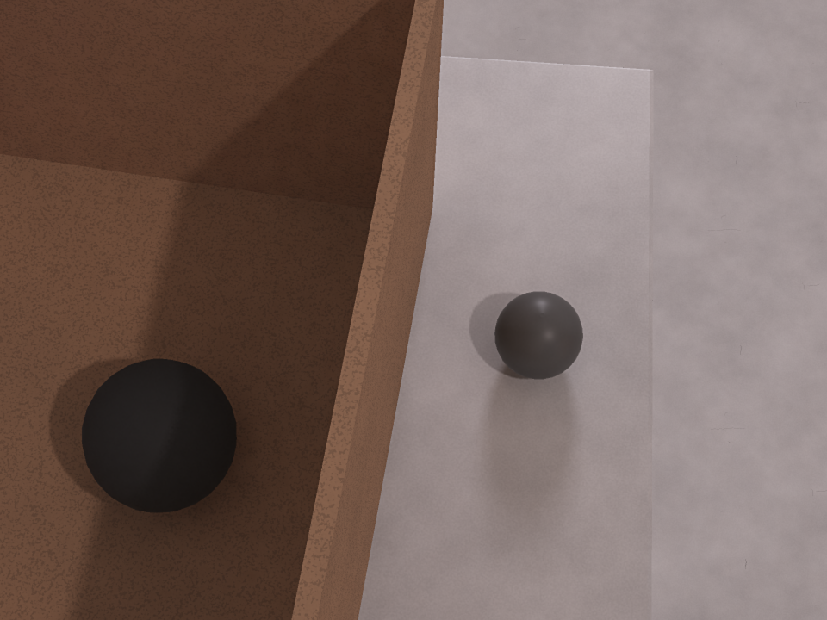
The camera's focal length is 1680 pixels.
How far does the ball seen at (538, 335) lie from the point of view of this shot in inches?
~25.3 inches.
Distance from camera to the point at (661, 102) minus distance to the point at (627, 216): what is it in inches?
~33.0 inches.
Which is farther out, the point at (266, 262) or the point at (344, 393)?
The point at (266, 262).
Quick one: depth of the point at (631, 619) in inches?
~24.7 inches.
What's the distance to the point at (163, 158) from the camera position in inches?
~27.2 inches.
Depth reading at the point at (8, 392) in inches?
~26.0 inches.
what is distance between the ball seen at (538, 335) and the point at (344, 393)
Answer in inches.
~6.9 inches.
